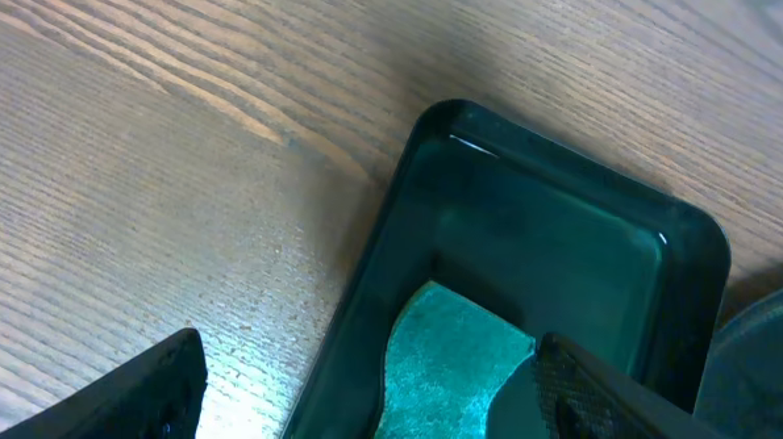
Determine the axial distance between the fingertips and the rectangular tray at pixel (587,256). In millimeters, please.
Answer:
151 millimeters
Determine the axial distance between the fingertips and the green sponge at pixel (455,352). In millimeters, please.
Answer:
89 millimeters
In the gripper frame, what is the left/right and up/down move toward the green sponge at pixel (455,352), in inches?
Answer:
1.7 inches right and 3.5 inches down
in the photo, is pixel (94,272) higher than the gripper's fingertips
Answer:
yes
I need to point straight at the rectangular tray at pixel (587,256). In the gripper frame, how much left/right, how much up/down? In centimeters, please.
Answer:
13.4 centimeters right and 7.3 centimeters down
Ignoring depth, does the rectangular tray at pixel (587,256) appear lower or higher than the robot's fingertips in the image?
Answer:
higher
